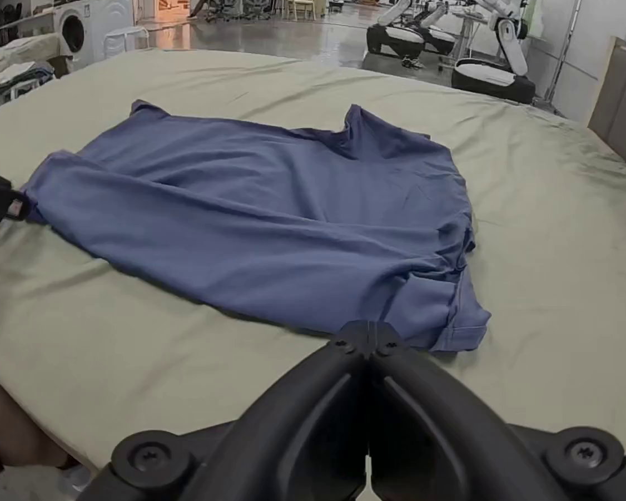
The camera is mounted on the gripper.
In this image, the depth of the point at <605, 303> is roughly 0.279 metres.
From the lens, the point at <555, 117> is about 0.823 metres away.
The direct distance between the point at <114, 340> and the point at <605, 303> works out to 0.533 metres.
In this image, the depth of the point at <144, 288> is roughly 0.287 metres.
